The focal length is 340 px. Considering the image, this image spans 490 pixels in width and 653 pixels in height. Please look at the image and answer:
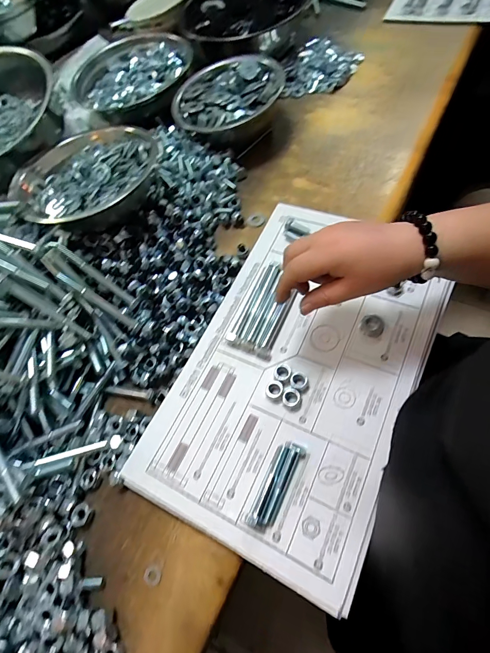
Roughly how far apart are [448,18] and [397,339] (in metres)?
0.68

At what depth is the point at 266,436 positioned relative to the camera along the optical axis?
33.1cm

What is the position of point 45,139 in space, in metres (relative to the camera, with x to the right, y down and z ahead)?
(-0.289, -0.271, 0.490)

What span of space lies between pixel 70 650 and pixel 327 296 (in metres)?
0.37

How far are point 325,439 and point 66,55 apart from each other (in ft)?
3.35

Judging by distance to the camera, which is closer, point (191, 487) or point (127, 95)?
point (191, 487)

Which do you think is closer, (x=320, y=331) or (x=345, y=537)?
(x=345, y=537)

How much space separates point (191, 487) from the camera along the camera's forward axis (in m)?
0.32

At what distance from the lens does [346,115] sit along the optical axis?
1.840ft

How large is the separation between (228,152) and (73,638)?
597 mm

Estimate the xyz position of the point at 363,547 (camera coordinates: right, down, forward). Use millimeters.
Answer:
(97, 181, 276)

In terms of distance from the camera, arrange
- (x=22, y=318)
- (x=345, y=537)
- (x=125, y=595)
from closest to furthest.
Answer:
(x=345, y=537) → (x=125, y=595) → (x=22, y=318)

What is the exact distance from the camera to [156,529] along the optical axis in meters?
0.33

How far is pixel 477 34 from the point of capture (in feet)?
1.95

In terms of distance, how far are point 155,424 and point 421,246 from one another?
0.30m

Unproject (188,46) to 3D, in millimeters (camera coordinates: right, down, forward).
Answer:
(-102, -503, 606)

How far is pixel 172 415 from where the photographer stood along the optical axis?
35.7 cm

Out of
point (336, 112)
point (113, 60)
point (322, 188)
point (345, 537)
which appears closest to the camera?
point (345, 537)

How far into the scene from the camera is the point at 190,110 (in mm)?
524

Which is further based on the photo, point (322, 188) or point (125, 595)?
point (322, 188)

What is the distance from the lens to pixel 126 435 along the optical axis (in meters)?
0.36

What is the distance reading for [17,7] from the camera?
733 mm

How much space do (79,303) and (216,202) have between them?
24.2cm
